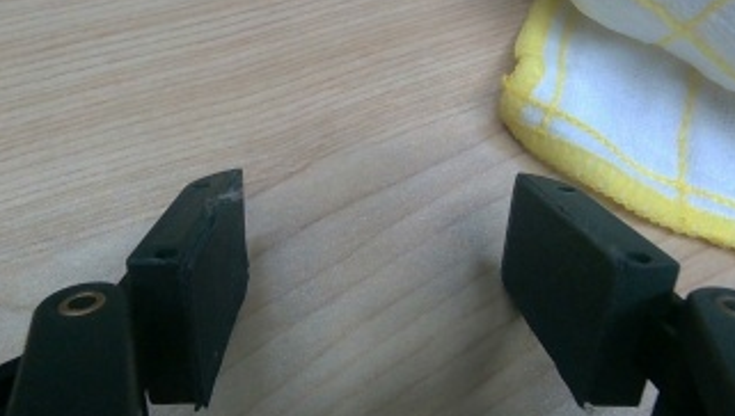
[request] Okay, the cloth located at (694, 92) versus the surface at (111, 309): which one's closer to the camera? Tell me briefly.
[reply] The surface at (111, 309), it seems.
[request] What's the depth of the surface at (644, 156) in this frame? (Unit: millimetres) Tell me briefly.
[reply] Somewhere near 125 mm.
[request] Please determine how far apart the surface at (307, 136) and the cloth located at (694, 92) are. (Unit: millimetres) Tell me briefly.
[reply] roughly 104 mm
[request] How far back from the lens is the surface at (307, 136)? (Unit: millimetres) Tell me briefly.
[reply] About 123 mm from the camera.
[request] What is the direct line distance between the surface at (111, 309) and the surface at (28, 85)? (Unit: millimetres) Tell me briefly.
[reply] roughly 98 mm
